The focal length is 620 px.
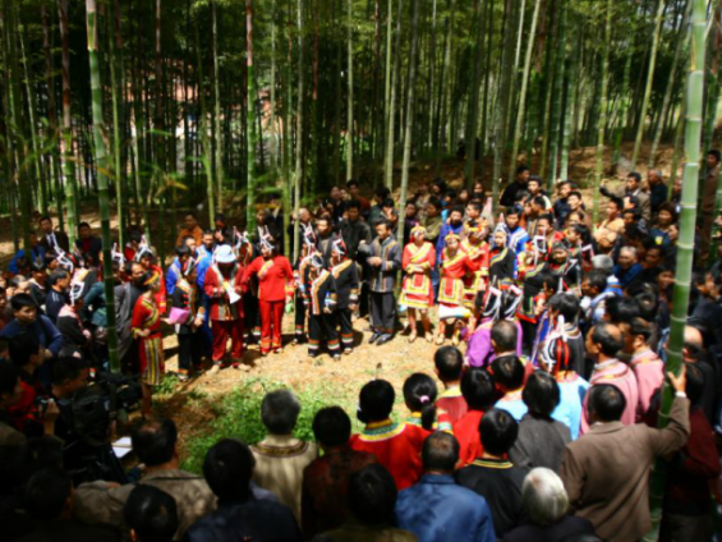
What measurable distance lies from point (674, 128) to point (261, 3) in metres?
12.0

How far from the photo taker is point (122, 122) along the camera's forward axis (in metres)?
7.39

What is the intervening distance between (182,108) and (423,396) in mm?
14416

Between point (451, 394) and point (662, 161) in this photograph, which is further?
point (662, 161)

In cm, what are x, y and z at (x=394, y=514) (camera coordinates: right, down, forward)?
(12, 90, 228)

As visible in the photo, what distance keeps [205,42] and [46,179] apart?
4340 millimetres

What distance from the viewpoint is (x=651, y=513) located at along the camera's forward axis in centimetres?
276

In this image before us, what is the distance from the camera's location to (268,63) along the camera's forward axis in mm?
14175

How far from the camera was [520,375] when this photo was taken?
325cm

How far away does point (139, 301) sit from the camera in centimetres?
585

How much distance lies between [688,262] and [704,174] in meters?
5.10

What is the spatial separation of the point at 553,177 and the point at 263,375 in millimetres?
5859

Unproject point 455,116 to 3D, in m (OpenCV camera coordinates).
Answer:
(2.56, -4.19, 17.41)

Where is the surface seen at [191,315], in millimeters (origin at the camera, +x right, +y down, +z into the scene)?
(-1780, 463, 6415)

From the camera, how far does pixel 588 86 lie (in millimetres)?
16483

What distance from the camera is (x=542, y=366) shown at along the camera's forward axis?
423 cm

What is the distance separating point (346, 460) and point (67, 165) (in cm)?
596

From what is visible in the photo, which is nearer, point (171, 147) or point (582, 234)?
point (582, 234)

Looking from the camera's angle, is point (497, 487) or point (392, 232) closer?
point (497, 487)

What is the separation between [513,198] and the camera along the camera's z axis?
9054mm

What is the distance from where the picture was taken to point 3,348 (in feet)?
12.8

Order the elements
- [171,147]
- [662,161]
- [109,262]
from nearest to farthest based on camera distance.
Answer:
[109,262]
[171,147]
[662,161]

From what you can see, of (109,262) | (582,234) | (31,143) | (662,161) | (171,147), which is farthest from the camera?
(662,161)
